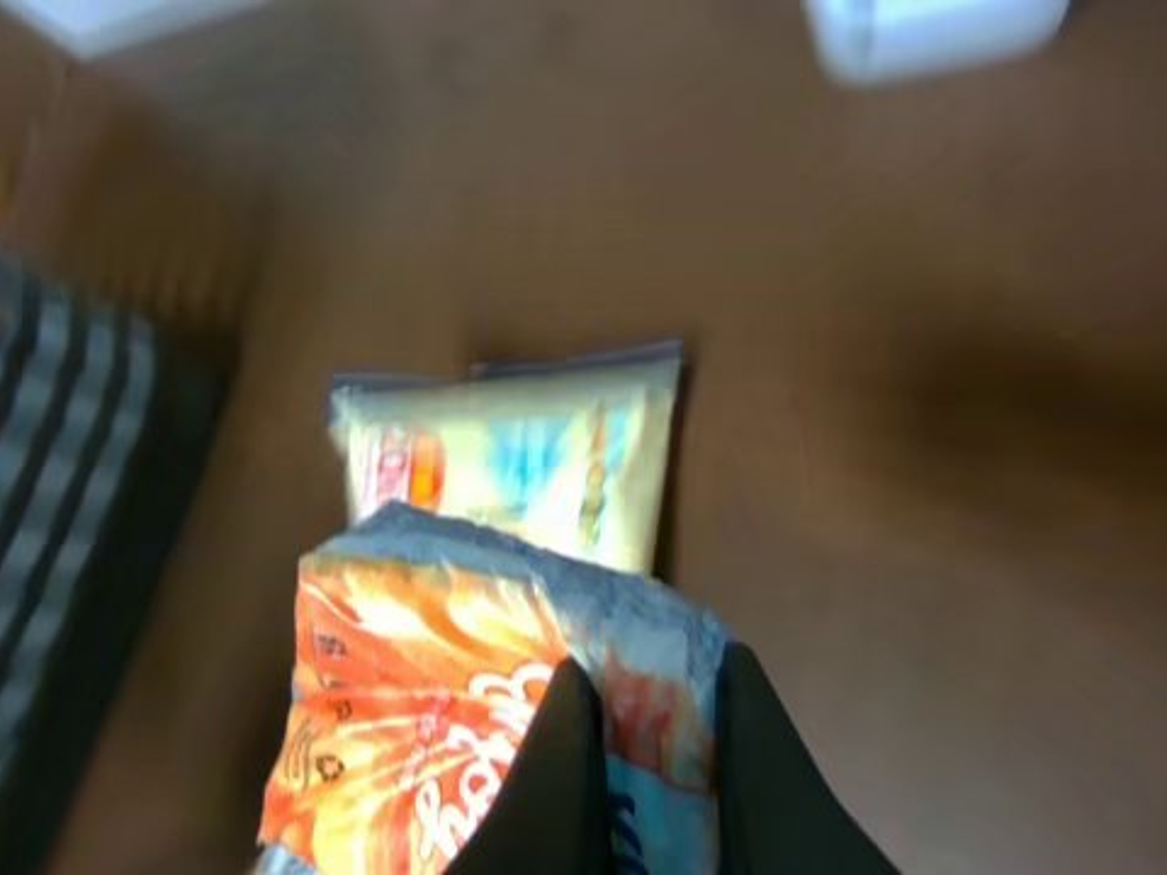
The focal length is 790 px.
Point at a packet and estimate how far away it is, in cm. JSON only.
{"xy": [523, 450], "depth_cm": 28.5}
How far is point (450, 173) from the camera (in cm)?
41.8
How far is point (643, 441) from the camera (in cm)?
28.9
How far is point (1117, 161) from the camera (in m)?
0.26
